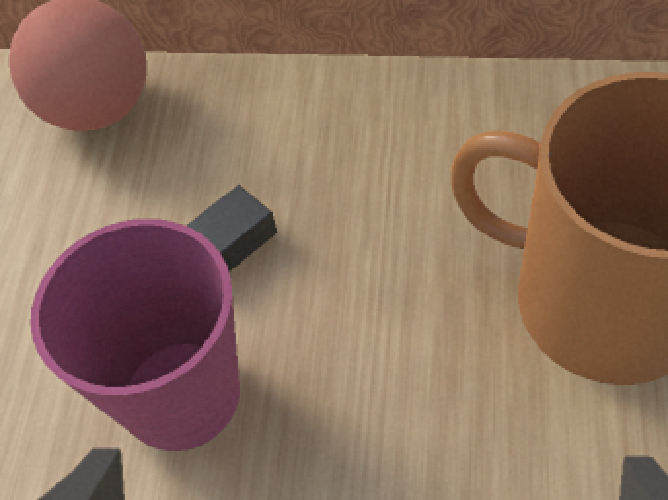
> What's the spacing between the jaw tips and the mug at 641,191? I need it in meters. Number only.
0.307
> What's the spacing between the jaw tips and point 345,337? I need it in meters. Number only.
0.279
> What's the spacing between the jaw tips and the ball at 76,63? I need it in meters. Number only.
0.352
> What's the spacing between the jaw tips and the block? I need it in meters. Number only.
0.301
